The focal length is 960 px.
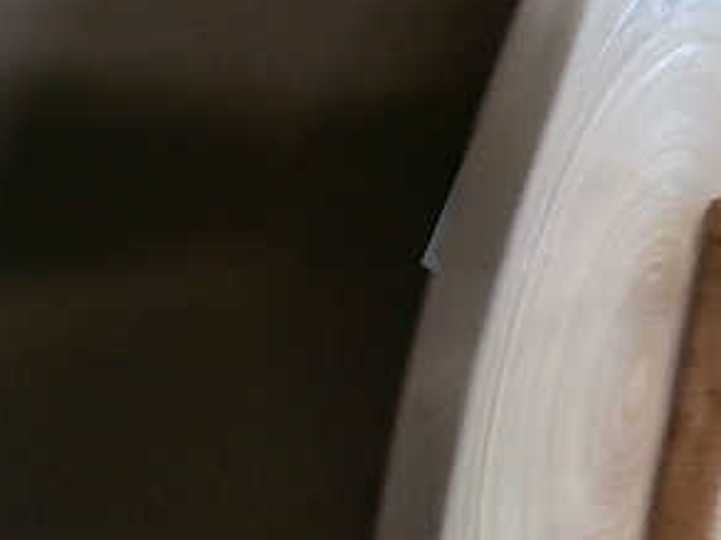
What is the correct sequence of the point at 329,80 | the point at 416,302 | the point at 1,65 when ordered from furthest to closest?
the point at 416,302 → the point at 329,80 → the point at 1,65

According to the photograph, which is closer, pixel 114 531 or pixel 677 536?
pixel 114 531

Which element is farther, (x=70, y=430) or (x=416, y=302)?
(x=416, y=302)

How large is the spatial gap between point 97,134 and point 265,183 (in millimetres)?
34

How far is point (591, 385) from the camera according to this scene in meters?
0.20

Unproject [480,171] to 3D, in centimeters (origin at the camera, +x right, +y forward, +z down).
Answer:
(1.4, 11.6, -1.2)

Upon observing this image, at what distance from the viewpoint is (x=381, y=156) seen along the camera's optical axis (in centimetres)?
20.8

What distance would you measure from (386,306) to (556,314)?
0.04 meters

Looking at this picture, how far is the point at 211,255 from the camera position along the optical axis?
183mm

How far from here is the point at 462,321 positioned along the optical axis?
0.369 feet

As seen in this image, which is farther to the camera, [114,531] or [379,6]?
[379,6]

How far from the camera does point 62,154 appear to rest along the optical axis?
0.533 feet

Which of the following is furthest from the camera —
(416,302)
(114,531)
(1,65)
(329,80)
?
(416,302)

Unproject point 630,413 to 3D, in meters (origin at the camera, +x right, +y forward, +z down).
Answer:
(0.064, 0.220, 0.034)

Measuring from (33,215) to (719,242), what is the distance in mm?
152

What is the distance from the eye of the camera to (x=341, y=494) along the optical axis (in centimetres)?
21.1

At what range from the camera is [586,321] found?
19.9 centimetres

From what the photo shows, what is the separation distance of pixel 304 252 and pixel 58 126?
54 millimetres

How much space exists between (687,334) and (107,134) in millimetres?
142

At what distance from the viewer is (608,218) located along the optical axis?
199mm

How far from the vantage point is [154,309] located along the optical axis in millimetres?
176

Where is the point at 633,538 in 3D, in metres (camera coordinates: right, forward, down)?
(0.069, 0.230, 0.068)

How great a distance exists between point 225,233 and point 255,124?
21 millimetres
